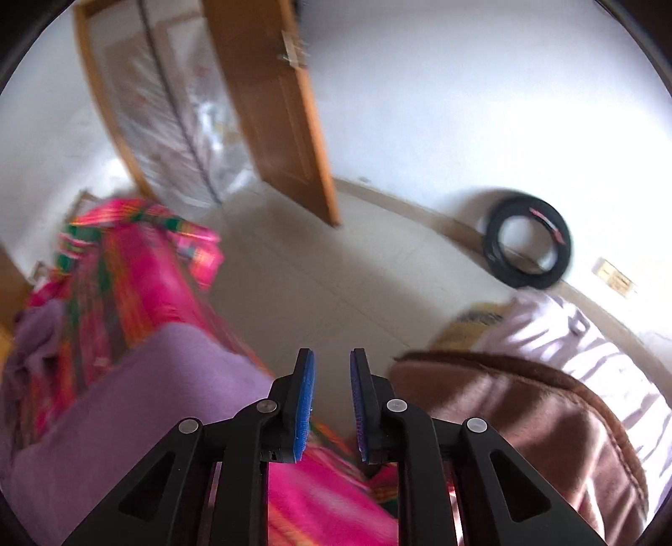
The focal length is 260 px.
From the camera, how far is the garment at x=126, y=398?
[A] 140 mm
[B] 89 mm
[A]
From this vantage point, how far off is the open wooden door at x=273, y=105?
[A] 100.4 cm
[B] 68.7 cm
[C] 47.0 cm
[A]
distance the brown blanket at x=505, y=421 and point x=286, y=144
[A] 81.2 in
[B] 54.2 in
[B]
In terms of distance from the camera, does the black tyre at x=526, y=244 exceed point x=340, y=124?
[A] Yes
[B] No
[B]
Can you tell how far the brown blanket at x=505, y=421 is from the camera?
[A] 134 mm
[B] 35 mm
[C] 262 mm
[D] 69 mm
[C]
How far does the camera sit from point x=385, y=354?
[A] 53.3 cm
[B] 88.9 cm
[B]
